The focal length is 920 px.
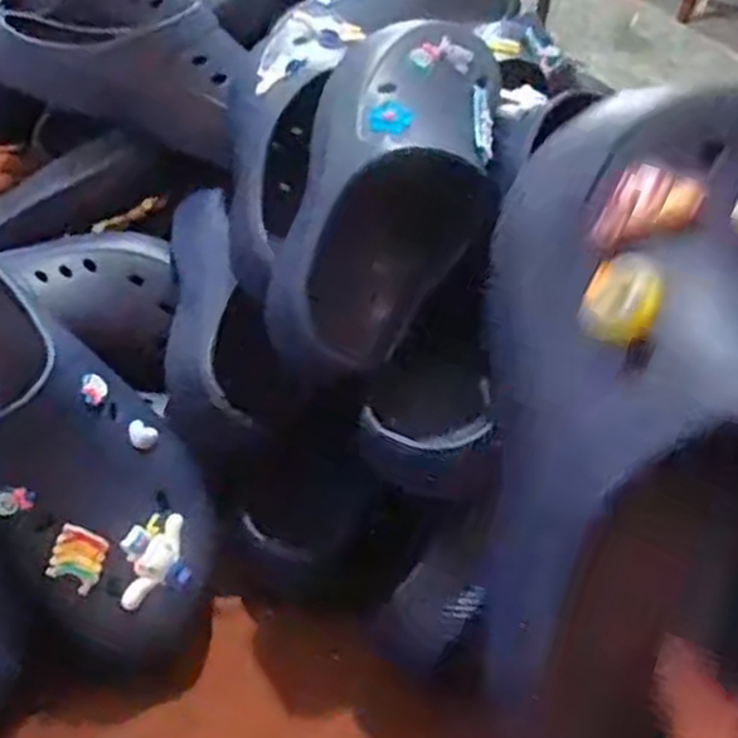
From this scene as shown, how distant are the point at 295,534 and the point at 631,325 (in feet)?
1.224

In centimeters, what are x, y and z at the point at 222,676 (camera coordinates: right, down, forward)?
(-8.7, 18.2, 55.3)

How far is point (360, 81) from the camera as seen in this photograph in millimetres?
579

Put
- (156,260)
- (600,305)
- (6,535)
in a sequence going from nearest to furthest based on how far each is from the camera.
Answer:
(600,305)
(6,535)
(156,260)

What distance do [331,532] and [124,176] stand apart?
0.327 metres

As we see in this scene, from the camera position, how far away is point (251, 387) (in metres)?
0.643

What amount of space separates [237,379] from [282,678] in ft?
0.649

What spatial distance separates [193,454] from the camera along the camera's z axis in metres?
0.590

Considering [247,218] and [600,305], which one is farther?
[247,218]

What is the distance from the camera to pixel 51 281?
2.215 ft

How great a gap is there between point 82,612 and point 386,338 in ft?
0.784

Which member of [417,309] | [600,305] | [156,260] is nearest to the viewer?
[600,305]

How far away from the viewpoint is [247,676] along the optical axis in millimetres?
560

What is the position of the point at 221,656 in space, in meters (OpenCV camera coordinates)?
(-0.090, 0.173, 0.564)

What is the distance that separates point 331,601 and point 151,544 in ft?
0.462

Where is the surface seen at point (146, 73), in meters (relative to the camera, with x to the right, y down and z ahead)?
(-0.177, -0.235, 0.718)

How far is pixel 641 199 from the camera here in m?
0.327

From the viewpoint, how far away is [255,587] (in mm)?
612

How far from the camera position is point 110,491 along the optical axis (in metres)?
0.550

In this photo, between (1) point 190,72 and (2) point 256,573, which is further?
(1) point 190,72

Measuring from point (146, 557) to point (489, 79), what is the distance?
0.381 meters

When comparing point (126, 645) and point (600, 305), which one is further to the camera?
point (126, 645)

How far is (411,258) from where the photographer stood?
572 millimetres
